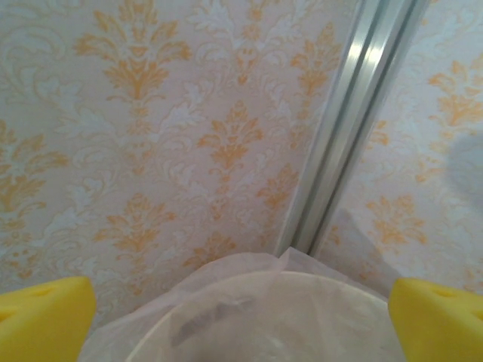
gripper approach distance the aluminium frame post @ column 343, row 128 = 194 mm
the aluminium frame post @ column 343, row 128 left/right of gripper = right
